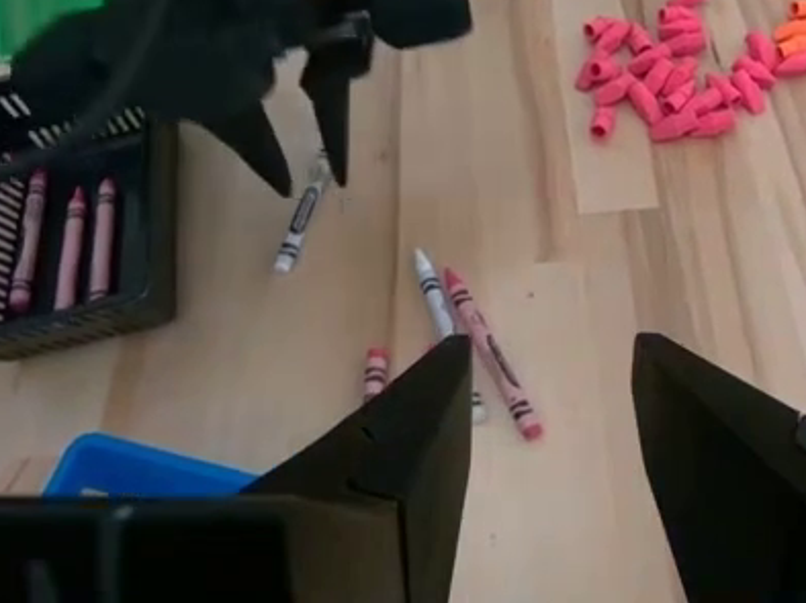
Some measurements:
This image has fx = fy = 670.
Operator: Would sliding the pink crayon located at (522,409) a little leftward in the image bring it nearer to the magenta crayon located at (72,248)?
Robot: yes
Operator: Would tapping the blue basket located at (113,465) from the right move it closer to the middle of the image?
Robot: no
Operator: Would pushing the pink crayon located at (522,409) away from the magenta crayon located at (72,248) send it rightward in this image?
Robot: yes
